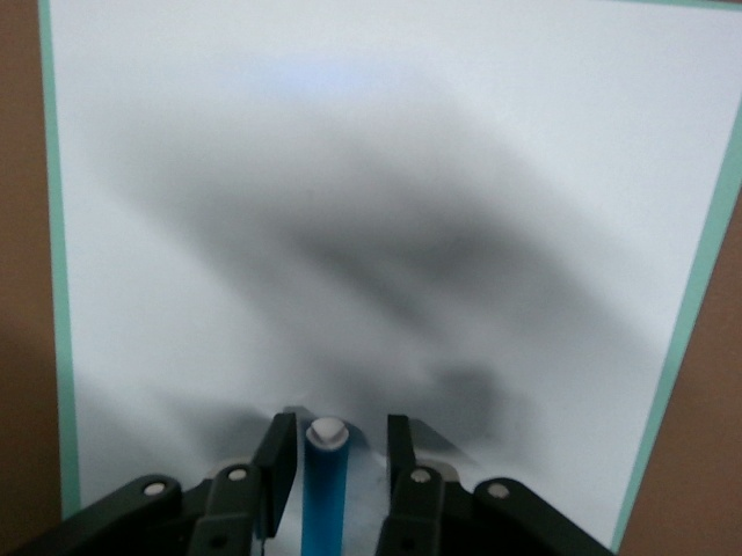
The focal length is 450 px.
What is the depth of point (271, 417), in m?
0.166
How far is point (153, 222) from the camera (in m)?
0.154
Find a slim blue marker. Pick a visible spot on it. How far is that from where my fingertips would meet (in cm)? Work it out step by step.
Where the fingertips would meet: pixel (344, 443), depth ≈ 16.4 cm
Slim blue marker: pixel (326, 492), depth ≈ 15.9 cm
Ahead = object depth - fingertip depth = 15.9 - 16.4 = -0.5 cm
Right of the fingertips ≈ -0.6 cm
Down from the fingertips ≈ 1.6 cm
Total distance = √(ahead² + right² + down²) = √((-0.5)² + (-0.6)² + 1.6²) = 1.8 cm
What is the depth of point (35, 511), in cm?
18.8
